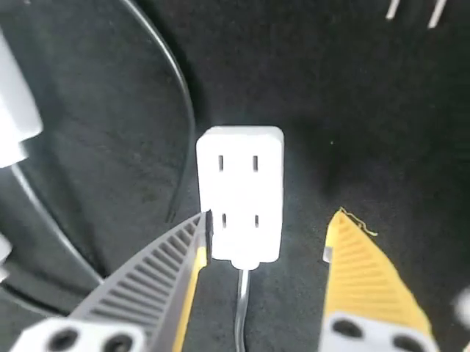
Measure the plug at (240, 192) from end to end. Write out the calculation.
Real span ≈ 6.0 cm
Edge pixels: (240, 126), (240, 268)
Apparent span = 268 - 126 = 142 px
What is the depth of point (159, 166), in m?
0.16
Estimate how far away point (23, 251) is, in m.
0.19
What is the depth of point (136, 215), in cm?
16.8
